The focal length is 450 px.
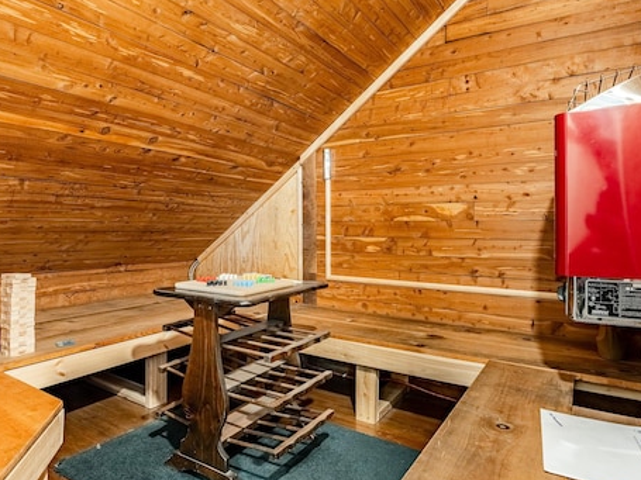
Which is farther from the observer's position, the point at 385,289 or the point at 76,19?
the point at 385,289

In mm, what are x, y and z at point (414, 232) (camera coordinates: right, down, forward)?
(577, -46, 2806)

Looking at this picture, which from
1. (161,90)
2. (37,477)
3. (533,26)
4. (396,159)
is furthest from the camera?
(396,159)

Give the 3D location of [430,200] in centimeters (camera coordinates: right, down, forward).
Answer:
(66, -24, 274)

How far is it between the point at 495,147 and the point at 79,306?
2828mm

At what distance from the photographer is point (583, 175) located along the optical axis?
144 cm

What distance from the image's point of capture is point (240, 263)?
3.66 meters

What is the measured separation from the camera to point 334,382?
125 inches

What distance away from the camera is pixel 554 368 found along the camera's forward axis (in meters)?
1.97

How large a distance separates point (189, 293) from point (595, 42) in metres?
2.28

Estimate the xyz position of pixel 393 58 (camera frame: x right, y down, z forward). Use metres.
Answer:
(0.45, -1.12, 2.78)

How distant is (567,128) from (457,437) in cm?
99

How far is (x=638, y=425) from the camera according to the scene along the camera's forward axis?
4.55ft

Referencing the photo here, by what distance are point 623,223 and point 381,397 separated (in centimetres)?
186

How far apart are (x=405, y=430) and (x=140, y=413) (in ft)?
5.00

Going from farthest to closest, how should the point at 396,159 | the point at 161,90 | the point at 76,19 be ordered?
1. the point at 396,159
2. the point at 161,90
3. the point at 76,19

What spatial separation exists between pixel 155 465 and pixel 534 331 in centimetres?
203

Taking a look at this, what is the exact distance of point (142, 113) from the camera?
81.3 inches

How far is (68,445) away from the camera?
222 centimetres

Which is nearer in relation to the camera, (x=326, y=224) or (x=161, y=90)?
(x=161, y=90)

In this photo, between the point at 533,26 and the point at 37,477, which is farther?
the point at 533,26

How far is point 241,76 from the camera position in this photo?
7.26 feet

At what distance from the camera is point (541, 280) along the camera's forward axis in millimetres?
2445
